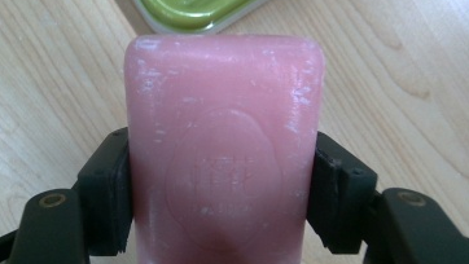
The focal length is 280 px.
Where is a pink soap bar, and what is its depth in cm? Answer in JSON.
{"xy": [224, 89], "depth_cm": 6.8}
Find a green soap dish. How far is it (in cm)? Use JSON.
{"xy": [192, 8], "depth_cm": 10.8}
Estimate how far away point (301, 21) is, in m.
0.152
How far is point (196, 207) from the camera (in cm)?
7.6
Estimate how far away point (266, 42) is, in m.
0.067
